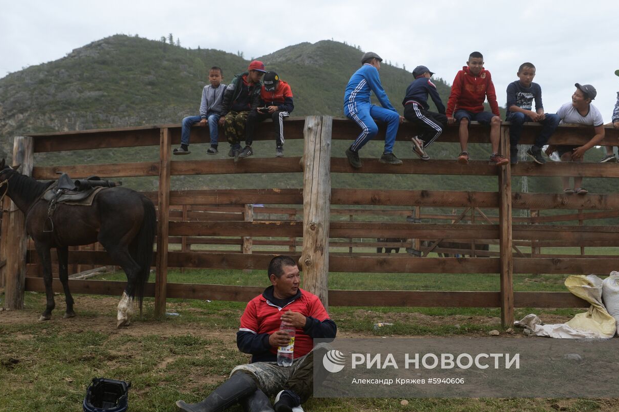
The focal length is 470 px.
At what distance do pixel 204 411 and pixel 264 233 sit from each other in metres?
3.28

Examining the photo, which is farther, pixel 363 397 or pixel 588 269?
pixel 588 269

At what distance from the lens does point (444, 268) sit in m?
5.84

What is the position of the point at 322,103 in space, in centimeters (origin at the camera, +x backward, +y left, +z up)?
(-7275, -206, 1587)

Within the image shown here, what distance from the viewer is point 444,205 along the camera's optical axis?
238 inches

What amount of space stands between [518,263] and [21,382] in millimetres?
5530

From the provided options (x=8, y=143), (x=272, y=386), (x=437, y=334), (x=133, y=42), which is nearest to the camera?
(x=272, y=386)

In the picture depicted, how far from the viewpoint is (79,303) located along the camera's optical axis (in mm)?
8085

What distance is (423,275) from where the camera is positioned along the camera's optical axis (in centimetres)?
1375

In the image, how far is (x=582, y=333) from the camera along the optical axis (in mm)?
5238

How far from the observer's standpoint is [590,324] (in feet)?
17.7

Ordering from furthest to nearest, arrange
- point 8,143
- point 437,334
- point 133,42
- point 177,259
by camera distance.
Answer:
point 133,42 > point 8,143 > point 177,259 > point 437,334

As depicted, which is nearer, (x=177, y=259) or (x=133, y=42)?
(x=177, y=259)

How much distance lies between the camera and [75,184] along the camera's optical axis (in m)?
6.47

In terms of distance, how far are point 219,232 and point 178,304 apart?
2205mm

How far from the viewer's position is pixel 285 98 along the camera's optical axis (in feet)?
21.2

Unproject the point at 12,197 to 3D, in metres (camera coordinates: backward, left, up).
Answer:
(-7.08, 4.47, 0.13)

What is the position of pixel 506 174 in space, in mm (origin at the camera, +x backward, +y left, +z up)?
(-5994, -2533, 404)

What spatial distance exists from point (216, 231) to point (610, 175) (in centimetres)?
532

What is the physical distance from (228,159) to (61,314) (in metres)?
3.34

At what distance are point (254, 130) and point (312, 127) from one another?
102 centimetres

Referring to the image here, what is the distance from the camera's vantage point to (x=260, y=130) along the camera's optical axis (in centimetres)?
650

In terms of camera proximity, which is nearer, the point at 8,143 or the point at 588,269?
the point at 588,269
